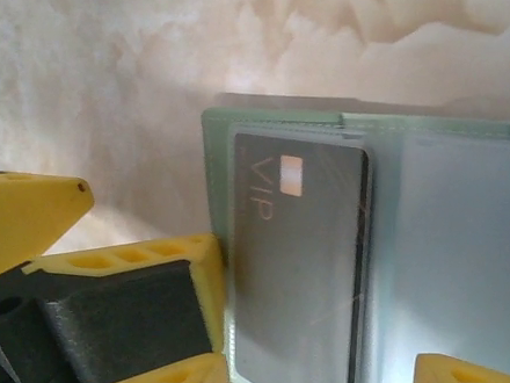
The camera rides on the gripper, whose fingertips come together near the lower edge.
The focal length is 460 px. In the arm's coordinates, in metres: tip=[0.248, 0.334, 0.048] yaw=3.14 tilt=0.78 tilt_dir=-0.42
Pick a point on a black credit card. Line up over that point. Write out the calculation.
Black credit card: pixel (301, 192)
Going straight down, the gripper lands at: (415, 319)
Offset right in the picture ≈ -0.034 m
Offset up in the picture ≈ 0.032 m
Picture right, in the arm's axes = (cos(yaw), sin(yaw)) = (cos(3.14), sin(3.14)) = (-1.000, 0.002)
Picture up, in the arm's axes = (-sin(yaw), cos(yaw)) = (-0.002, -1.000)
Move = offset right × picture right + offset up × picture up = -0.034 × (-1.000, 0.002) + 0.032 × (-0.002, -1.000) = (0.034, -0.032) m
New position = tip + move = (0.248, 0.334) + (0.034, -0.032) = (0.282, 0.302) m
Distance to move = √(0.034² + (-0.032)²) = 0.047 m
Lined up before the move (within 0.02 m)? 0.047 ≥ 0.02, so no
